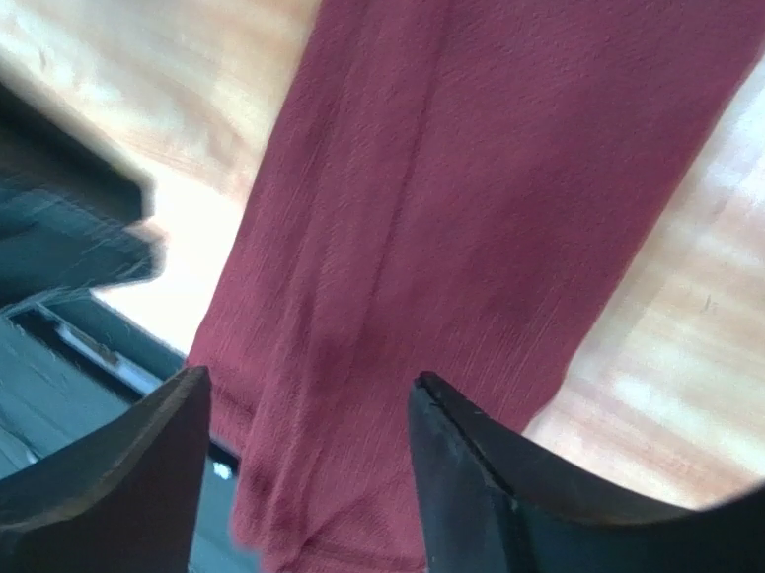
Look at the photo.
Query: The napkin at pixel column 486, row 180: how far in front of the fingers, along the direction the hand points (centimetres)?
Result: 4.6cm
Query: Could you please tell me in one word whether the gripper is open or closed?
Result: Open
Query: How far is the napkin at pixel column 486, row 180 laterally from where the fingertips are (centimetres)?
Result: right: 4.5cm
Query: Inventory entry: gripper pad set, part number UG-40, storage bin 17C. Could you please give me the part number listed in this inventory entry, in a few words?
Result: Part number UG-40
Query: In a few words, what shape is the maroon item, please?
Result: Long, roughly rectangular strip
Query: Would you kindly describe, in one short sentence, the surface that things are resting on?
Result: It is a light surface with a wood-grain look.
